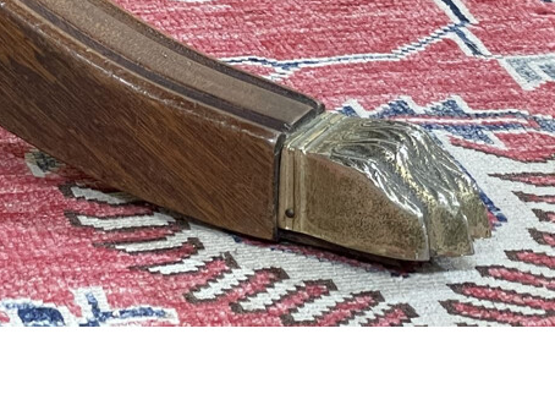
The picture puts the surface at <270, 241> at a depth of 86.0 cm.
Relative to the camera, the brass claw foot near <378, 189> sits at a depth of 82.9 cm.
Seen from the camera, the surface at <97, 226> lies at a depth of 86.8 cm.
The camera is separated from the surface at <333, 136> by 84.8 cm.
